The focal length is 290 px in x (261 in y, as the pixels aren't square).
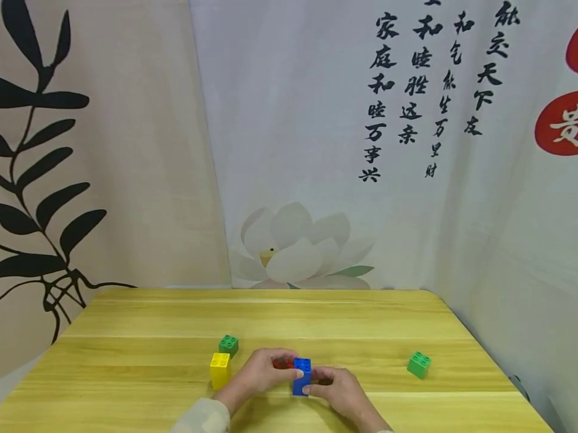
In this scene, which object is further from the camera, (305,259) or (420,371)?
(305,259)

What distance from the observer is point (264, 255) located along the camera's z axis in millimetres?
796

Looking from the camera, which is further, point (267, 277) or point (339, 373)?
point (267, 277)

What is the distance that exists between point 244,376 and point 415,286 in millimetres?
615

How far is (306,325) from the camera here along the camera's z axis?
0.73m

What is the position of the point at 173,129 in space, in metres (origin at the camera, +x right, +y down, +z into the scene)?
(-0.242, -0.202, 0.588)

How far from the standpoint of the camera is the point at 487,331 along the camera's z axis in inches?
27.18

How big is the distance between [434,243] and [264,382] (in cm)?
59.8

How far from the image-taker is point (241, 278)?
82.9cm

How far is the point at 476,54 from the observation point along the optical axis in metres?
0.60

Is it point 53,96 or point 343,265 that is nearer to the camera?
point 53,96

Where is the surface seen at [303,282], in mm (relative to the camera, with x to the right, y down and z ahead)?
(42, 214, 852)

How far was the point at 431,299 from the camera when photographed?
85.1 cm

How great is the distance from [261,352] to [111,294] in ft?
1.73

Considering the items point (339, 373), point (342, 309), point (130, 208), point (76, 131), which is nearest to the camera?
point (339, 373)

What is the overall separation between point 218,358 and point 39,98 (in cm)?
65.7

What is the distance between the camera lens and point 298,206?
727 mm

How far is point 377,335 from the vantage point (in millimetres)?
715

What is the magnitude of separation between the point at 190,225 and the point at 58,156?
32.5 cm

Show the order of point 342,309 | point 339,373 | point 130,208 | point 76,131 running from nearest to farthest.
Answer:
point 339,373, point 76,131, point 130,208, point 342,309

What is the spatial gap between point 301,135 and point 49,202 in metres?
0.58

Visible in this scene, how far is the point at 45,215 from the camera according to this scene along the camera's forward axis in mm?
615

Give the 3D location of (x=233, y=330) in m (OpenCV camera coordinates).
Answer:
(-0.139, 0.314, 0.708)
